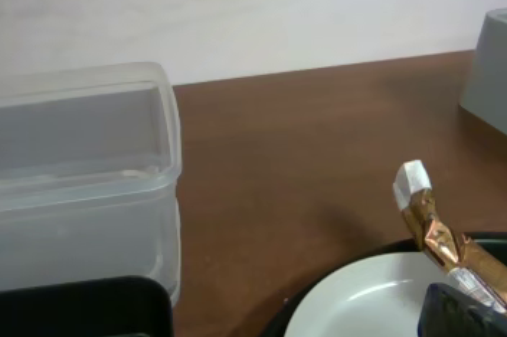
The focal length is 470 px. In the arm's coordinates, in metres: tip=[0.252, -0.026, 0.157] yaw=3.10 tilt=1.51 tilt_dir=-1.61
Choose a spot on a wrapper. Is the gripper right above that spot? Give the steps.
Wrapper: pixel (470, 268)
Spot straight below the gripper: below the image
Error right in the image ≈ 0.153 m
Error up in the image ≈ 0.136 m
Image right, in the arm's axes = (cos(yaw), sin(yaw)) = (cos(3.10), sin(3.10)) = (-0.999, 0.042)
Image up, in the arm's axes = (-sin(yaw), cos(yaw)) = (-0.042, -0.999)
Move = error right * image right + error up * image up = 0.153 * (-0.999, 0.042) + 0.136 * (-0.042, -0.999) = (-0.159, -0.129) m
New position = tip + move = (0.252, -0.026) + (-0.159, -0.129) = (0.093, -0.155) m
Length of the move = sqrt((-0.159)^2 + (-0.129)^2) = 0.205 m
Lined up (within 0.02 m)? 0.205 >= 0.02, so no
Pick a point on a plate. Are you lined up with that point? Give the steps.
Plate: pixel (340, 333)
Spot straight below the gripper: below the image
Error right in the image ≈ 0.073 m
Error up in the image ≈ 0.115 m
Image right, in the arm's axes = (cos(yaw), sin(yaw)) = (cos(3.10), sin(3.10)) = (-0.999, 0.042)
Image up, in the arm's axes = (-sin(yaw), cos(yaw)) = (-0.042, -0.999)
Move = error right * image right + error up * image up = 0.073 * (-0.999, 0.042) + 0.115 * (-0.042, -0.999) = (-0.078, -0.112) m
New position = tip + move = (0.252, -0.026) + (-0.078, -0.112) = (0.174, -0.138) m
Length of the move = sqrt((-0.078)^2 + (-0.112)^2) = 0.136 m
Lined up (within 0.02 m)? 0.136 >= 0.02, so no
